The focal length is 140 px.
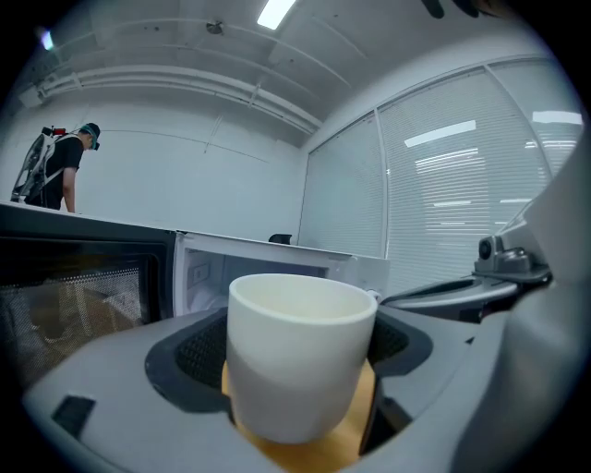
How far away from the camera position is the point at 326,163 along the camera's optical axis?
1.60 metres

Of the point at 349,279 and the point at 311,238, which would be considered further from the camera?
the point at 311,238

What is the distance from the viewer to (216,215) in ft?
5.35

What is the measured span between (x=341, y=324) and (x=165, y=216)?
80.65 inches

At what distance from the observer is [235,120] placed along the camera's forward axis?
66.56 inches

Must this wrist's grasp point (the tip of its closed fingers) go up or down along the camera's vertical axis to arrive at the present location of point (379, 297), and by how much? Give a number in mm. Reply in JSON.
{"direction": "down", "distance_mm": 63}

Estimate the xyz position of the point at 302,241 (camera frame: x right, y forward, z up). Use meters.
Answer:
(0.097, 1.826, -0.052)

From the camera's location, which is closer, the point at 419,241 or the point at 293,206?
the point at 419,241

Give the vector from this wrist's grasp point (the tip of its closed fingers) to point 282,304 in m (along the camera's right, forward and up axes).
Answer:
(-0.019, 0.001, -0.003)

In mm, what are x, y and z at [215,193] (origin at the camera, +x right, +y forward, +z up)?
(-1029, 1623, 574)

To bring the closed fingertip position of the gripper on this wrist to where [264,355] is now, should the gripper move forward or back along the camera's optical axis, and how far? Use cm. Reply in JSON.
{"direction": "back", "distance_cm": 4.8}

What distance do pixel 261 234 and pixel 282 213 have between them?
430 millimetres

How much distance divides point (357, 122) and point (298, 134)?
4.464 feet

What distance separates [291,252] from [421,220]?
0.93m

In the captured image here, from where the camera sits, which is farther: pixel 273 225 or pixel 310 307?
pixel 273 225

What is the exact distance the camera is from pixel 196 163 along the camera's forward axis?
4.850 feet

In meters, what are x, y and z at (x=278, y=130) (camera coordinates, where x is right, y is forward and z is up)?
(-0.286, 2.050, 1.846)

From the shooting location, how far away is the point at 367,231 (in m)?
1.04

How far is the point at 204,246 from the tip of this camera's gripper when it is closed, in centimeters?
21.2

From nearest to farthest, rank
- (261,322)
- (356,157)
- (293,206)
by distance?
(261,322) → (356,157) → (293,206)

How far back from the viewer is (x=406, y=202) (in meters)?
0.79

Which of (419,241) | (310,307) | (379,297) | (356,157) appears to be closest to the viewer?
(310,307)

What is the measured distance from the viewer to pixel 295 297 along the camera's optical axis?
11.4 cm

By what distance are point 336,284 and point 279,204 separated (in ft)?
6.60

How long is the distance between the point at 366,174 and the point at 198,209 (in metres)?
1.90

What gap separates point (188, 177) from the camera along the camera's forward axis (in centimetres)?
144.6

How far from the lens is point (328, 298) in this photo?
11.1 centimetres
